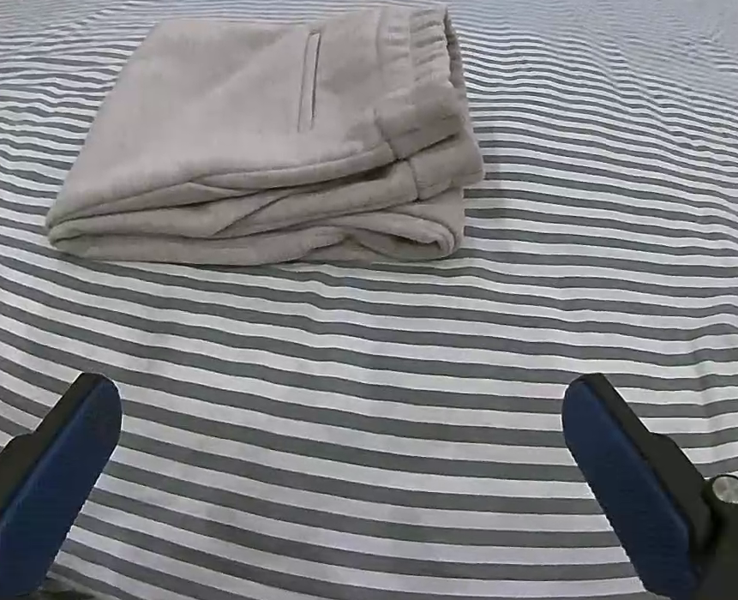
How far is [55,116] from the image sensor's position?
1.386ft

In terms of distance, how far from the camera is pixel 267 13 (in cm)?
56.6

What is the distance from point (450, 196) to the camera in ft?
1.026

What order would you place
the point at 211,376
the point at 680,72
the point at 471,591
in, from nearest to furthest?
the point at 471,591 → the point at 211,376 → the point at 680,72

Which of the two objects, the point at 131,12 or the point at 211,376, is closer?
the point at 211,376

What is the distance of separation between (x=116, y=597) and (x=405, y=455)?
0.530 ft

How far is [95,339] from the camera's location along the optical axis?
10.83 inches

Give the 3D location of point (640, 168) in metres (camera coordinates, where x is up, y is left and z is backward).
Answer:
(0.100, -0.225, -0.382)

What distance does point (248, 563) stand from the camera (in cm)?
21.9

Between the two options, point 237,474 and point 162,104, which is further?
point 162,104

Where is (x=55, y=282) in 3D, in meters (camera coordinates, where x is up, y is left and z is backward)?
(0.005, 0.201, -0.297)

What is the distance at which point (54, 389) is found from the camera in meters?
0.254

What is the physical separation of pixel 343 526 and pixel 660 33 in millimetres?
723

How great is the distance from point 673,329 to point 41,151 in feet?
1.676

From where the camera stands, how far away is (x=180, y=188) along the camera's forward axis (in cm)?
28.5

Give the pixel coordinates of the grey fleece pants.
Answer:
(282, 150)

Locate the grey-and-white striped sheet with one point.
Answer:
[646, 176]

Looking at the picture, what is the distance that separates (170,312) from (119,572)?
15.0 centimetres

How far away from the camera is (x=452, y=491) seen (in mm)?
238
